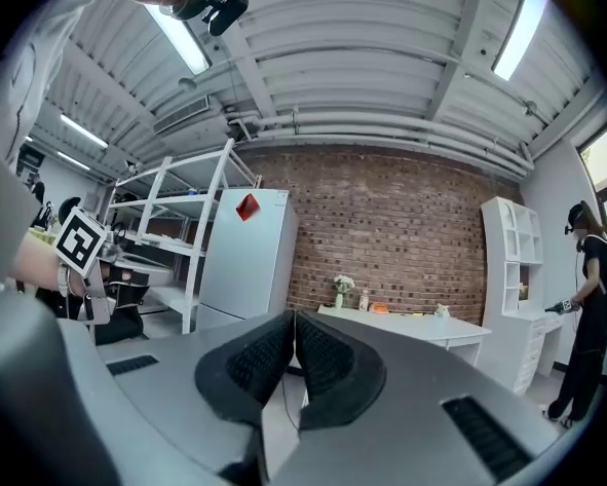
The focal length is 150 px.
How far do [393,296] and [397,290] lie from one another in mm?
68

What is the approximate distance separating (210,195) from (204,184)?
0.96 metres

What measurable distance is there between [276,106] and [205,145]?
1199 mm

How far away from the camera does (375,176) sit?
1.51m

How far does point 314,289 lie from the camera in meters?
1.42

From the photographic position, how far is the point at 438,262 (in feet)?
4.10

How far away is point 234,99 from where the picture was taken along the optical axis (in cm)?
139.9

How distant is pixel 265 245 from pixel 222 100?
204.6 cm

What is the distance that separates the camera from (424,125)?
3.519 feet

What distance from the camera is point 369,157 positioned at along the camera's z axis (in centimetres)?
155.8

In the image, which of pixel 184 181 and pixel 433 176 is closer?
pixel 433 176

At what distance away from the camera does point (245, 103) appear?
1.47 metres

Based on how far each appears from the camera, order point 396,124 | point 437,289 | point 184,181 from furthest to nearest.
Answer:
point 184,181 > point 396,124 > point 437,289

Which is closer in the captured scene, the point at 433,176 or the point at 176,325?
the point at 176,325

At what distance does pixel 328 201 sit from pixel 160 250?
236.8cm

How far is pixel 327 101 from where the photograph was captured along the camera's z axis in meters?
1.41

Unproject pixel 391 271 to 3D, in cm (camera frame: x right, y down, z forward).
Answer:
(81.5, 26.8, 132.5)

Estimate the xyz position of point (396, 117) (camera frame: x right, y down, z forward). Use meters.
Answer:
(0.912, -1.195, 1.116)

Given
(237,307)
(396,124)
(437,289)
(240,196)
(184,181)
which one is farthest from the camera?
(184,181)

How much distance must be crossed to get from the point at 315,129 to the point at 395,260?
156.4 centimetres

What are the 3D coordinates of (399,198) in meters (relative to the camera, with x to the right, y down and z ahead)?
(0.982, -0.446, 1.425)

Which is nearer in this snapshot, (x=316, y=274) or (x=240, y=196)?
(x=240, y=196)

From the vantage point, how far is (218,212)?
1015 millimetres
